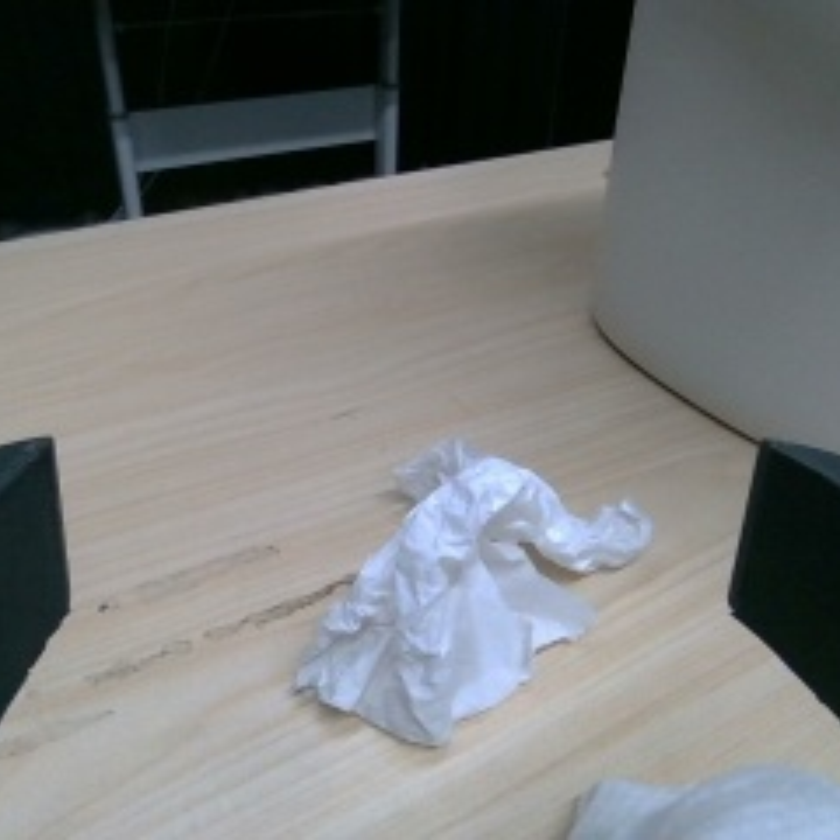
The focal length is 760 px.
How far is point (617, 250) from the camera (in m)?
0.320
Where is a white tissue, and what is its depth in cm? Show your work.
Pixel: (449, 614)
Endpoints: (408, 739), (536, 478)
Apparent size = sqrt((536 - 408)^2 + (739 - 478)^2) = 291 px
Physical size: about 7.5 cm
Depth = focal length * physical size / apparent size = 760 * 7.5 / 291 = 19.6 cm
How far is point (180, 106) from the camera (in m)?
1.888
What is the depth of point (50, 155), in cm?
160.1
